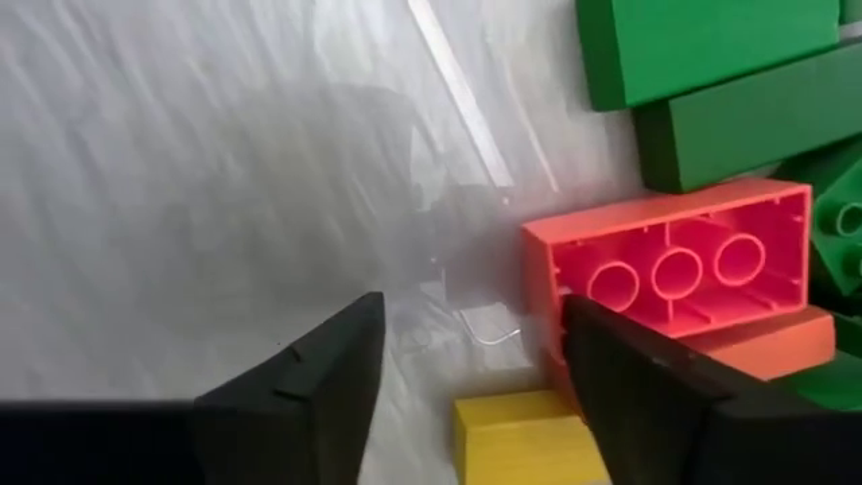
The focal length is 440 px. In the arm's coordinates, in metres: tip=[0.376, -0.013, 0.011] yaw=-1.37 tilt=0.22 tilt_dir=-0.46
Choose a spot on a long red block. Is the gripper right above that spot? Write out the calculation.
Long red block: at (690, 260)
Spot straight below the gripper: (460, 298)
Offset right in the picture ≈ 0.055 m
Offset up in the picture ≈ 0.013 m
Picture right, in the arm's axes = (cos(yaw), sin(yaw)) = (cos(-1.37), sin(-1.37)) = (0.199, -0.980)
Picture up, in the arm's axes = (-sin(yaw), cos(yaw)) = (0.980, 0.199)
Move = offset right · picture right + offset up · picture up = 0.055 · (0.199, -0.980) + 0.013 · (0.980, 0.199) = (0.024, -0.051) m
Target = tip + move = (0.376, -0.013) + (0.024, -0.051) = (0.400, -0.064) m
Distance to move = √(0.024² + (-0.051)²) = 0.056 m
Lined up (within 0.02 m)? 0.056 ≥ 0.02, so no
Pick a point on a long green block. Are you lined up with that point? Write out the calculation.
Long green block: at (666, 47)
Spot straight below the gripper: (460, 298)
Offset right in the picture ≈ 0.047 m
Offset up in the picture ≈ 0.065 m
Picture right, in the arm's axes = (cos(yaw), sin(yaw)) = (cos(-1.37), sin(-1.37)) = (0.199, -0.980)
Picture up, in the arm's axes = (-sin(yaw), cos(yaw)) = (0.980, 0.199)
Move = offset right · picture right + offset up · picture up = 0.047 · (0.199, -0.980) + 0.065 · (0.980, 0.199) = (0.073, -0.033) m
Target = tip + move = (0.376, -0.013) + (0.073, -0.033) = (0.449, -0.046) m
Distance to move = √(0.073² + (-0.033)²) = 0.080 m
Lined up (within 0.02 m)? 0.080 ≥ 0.02, so no
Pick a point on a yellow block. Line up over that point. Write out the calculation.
Yellow block: at (525, 443)
Spot straight below the gripper: (460, 298)
Offset right in the picture ≈ 0.017 m
Offset up in the picture ≈ -0.039 m
Picture right, in the arm's axes = (cos(yaw), sin(yaw)) = (cos(-1.37), sin(-1.37)) = (0.199, -0.980)
Picture up, in the arm's axes = (-sin(yaw), cos(yaw)) = (0.980, 0.199)
Move = offset right · picture right + offset up · picture up = 0.017 · (0.199, -0.980) + (-0.039) · (0.980, 0.199) = (-0.035, -0.024) m
Target = tip + move = (0.376, -0.013) + (-0.035, -0.024) = (0.341, -0.037) m
Distance to move = √((-0.035)² + (-0.024)²) = 0.042 m
Lined up before the move (within 0.02 m)? 0.042 ≥ 0.02, so no
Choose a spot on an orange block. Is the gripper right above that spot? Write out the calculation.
Orange block: at (779, 345)
Spot straight below the gripper: (460, 298)
Offset right in the picture ≈ 0.084 m
Offset up in the picture ≈ -0.011 m
Picture right, in the arm's axes = (cos(yaw), sin(yaw)) = (cos(-1.37), sin(-1.37)) = (0.199, -0.980)
Picture up, in the arm's axes = (-sin(yaw), cos(yaw)) = (0.980, 0.199)
Move = offset right · picture right + offset up · picture up = 0.084 · (0.199, -0.980) + (-0.011) · (0.980, 0.199) = (0.006, -0.085) m
Target = tip + move = (0.376, -0.013) + (0.006, -0.085) = (0.382, -0.098) m
Distance to move = √(0.006² + (-0.085)²) = 0.085 m
Lined up (within 0.02 m)? 0.085 ≥ 0.02, so no
